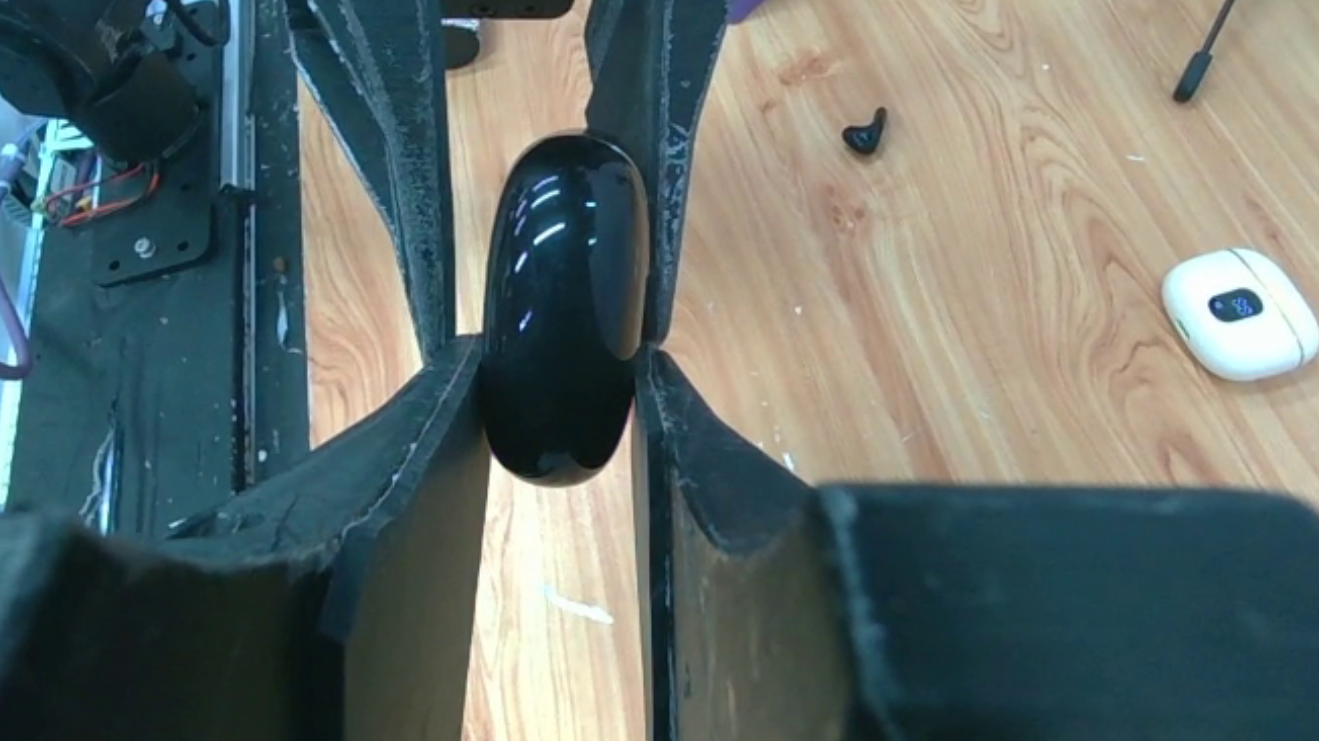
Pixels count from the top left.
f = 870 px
> How wide is the white charging case, for grasping purposes (cm)? Return JSON.
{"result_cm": 4.6}
> Need depth of the white charging case from the camera. In cm, please. Return JSON.
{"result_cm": 33.9}
